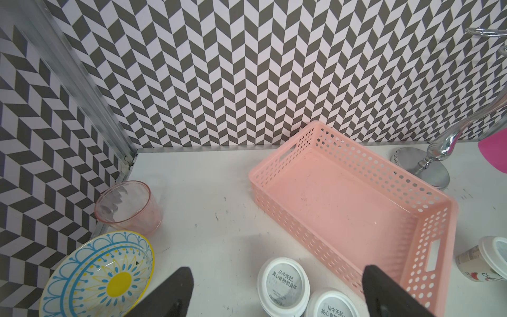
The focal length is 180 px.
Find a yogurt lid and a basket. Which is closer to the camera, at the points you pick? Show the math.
Yogurt lid: pixel (330, 303), depth ~ 23.0 cm
Basket: pixel (361, 213), depth ~ 40.8 cm
Comparison: 23.0 < 40.8
Closer to the camera: yogurt lid
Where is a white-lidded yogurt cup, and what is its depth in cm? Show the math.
Position in the image: (282, 279)
Edge pixels: (257, 287), (309, 287)
Span in pixels = 309 - 257 = 52 px
Physical span ~ 6.8 cm
Distance = focal length * physical span / span in pixels = 180 * 6.8 / 52 = 23.5 cm
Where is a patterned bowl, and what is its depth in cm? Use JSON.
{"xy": [97, 284], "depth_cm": 26.3}
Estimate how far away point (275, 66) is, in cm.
38.0
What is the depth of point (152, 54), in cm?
33.6
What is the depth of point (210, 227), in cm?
34.9
